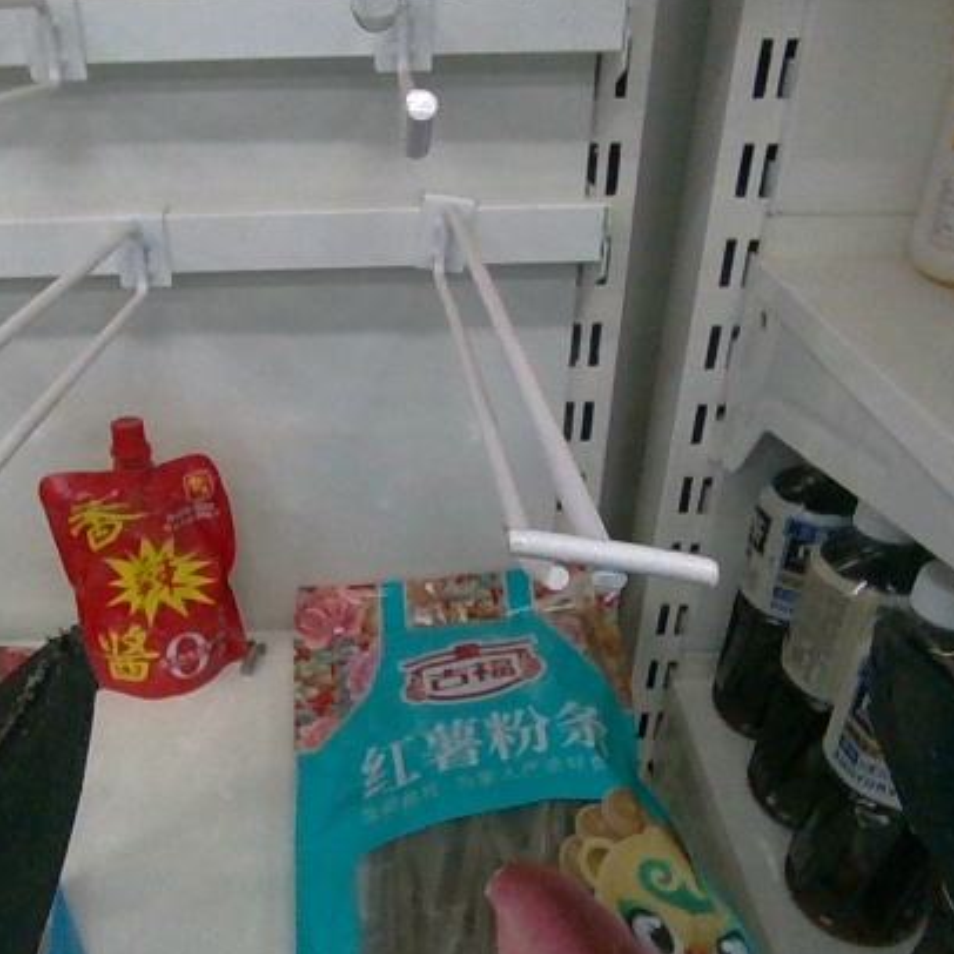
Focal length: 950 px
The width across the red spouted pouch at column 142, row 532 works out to 9.6 cm.
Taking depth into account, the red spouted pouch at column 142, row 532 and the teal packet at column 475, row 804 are 23.0 cm apart.
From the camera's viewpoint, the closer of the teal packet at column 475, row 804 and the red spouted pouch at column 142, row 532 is the teal packet.
